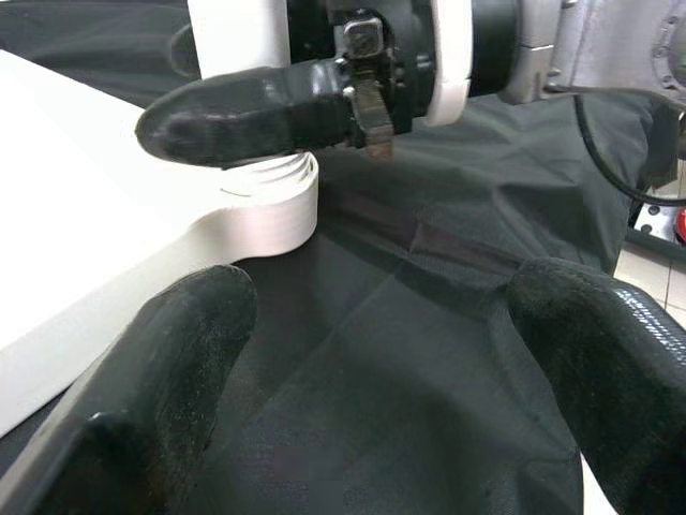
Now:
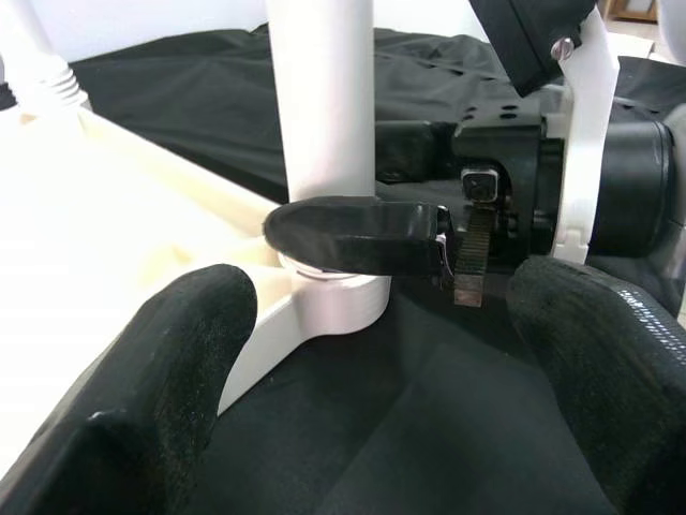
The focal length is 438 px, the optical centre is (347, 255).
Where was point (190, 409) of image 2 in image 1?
on the gripper
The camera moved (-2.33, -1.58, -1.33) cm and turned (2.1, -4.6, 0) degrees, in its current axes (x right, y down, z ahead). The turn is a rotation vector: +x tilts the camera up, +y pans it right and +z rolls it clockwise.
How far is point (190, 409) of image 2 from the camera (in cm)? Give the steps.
Same point in image 1: it moves with the camera, so can't triangulate
Estimated depth ≈ 6.9 cm
